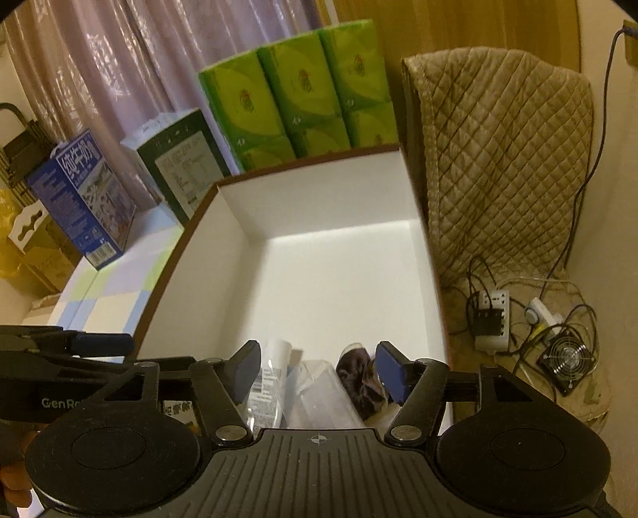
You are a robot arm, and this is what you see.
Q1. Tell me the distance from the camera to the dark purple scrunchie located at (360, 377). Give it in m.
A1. about 0.238 m

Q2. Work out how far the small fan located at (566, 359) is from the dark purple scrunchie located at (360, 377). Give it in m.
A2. about 0.522 m

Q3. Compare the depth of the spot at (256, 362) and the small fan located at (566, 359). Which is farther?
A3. the small fan located at (566, 359)

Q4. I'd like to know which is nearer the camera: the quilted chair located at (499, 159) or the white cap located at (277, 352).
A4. the white cap

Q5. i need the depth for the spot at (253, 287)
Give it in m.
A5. about 0.389 m

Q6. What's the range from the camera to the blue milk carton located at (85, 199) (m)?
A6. about 0.462 m

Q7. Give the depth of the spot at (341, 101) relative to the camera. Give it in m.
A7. about 0.366 m

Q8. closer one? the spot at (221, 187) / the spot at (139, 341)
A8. the spot at (139, 341)

